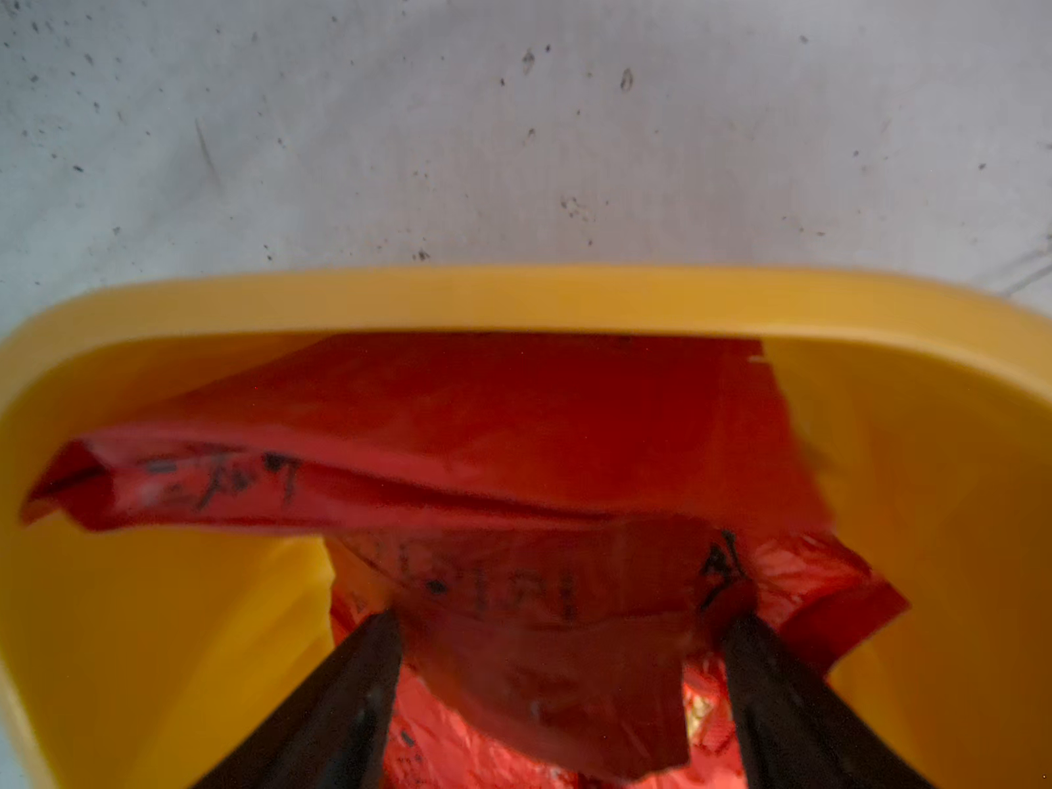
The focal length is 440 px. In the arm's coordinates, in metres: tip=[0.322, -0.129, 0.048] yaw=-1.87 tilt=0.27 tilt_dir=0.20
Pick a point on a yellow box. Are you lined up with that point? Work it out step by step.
Yellow box: pixel (191, 647)
Where the gripper would land: (568, 639)
Gap right in the image: about -0.078 m
Gap up in the image: about 0.001 m
Image right, in the arm's axes = (cos(yaw), sin(yaw)) = (cos(-1.87), sin(-1.87)) = (-0.295, -0.956)
Image up, in the arm's axes = (-sin(yaw), cos(yaw)) = (0.956, -0.295)
Move = gap right * image right + gap up * image up = -0.078 * (-0.295, -0.956) + 0.001 * (0.956, -0.295) = (0.024, 0.074) m
Target = tip + move = (0.322, -0.129) + (0.024, 0.074) = (0.346, -0.055) m
Distance to move = sqrt(0.024^2 + 0.074^2) = 0.078 m
Lined up (within 0.02 m)? 0.078 >= 0.02, so no
